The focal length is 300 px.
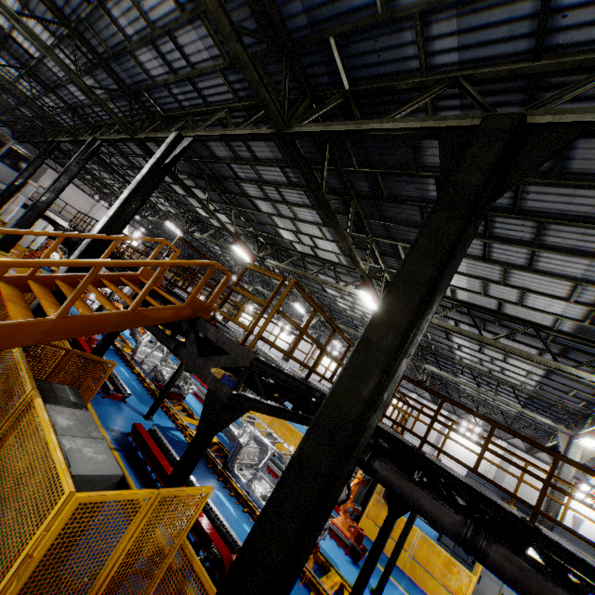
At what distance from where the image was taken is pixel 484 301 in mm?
9516

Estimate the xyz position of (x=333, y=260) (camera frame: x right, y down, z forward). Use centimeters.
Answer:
(164, -168, 1362)

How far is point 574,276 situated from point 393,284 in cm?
621

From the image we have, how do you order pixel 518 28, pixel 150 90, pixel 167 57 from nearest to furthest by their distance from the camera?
pixel 518 28 → pixel 167 57 → pixel 150 90

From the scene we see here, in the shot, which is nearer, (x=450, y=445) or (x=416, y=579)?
(x=416, y=579)

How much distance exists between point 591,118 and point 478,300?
24.6 feet

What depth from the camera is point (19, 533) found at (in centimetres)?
312

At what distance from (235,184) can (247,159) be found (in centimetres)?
227

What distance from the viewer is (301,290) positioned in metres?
5.00

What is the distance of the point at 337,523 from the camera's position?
10344 millimetres

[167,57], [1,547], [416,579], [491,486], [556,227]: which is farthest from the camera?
[491,486]

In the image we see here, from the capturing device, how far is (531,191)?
5352 millimetres

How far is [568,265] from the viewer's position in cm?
636

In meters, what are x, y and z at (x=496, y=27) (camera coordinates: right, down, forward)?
(2.47, -3.35, 3.69)

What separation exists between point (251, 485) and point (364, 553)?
4.96 m

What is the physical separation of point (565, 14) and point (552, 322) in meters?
7.75

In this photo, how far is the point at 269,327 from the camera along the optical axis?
43.2 meters

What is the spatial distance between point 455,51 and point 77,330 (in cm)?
651

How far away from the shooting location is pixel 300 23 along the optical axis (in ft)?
16.3

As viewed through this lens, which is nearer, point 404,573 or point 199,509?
point 199,509

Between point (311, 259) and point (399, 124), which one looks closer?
point (399, 124)

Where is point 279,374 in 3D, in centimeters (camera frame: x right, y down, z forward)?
(-31, 132, 511)

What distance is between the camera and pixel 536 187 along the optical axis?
5.21 m
